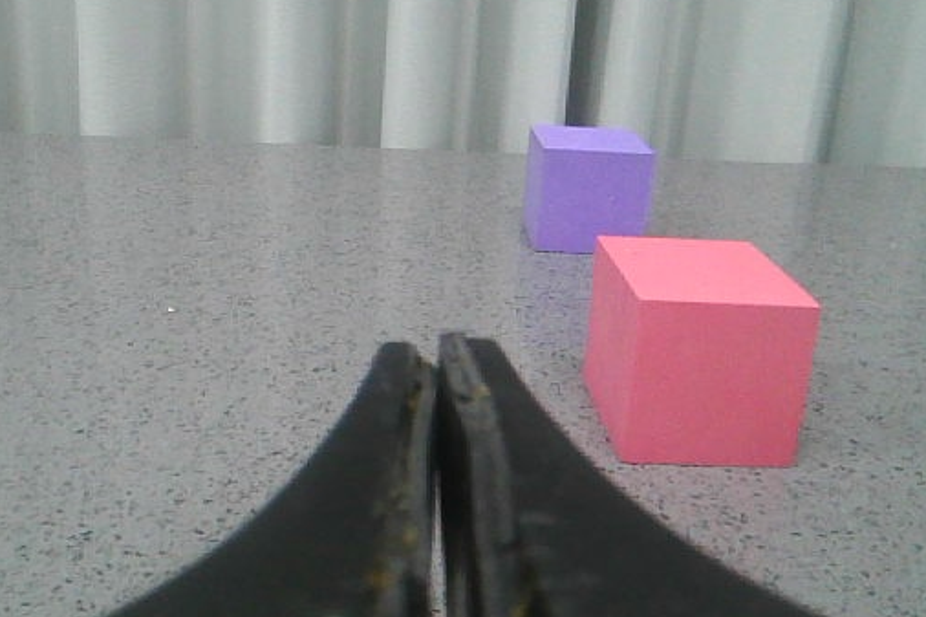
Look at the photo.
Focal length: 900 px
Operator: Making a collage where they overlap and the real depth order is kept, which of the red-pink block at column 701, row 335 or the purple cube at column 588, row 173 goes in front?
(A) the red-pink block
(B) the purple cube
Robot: A
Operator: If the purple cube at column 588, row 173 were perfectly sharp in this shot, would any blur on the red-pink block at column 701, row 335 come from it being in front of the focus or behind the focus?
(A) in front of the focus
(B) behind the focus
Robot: A
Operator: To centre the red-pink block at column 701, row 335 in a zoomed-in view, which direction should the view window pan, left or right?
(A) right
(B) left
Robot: A
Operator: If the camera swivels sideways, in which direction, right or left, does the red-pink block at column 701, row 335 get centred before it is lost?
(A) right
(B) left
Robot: A
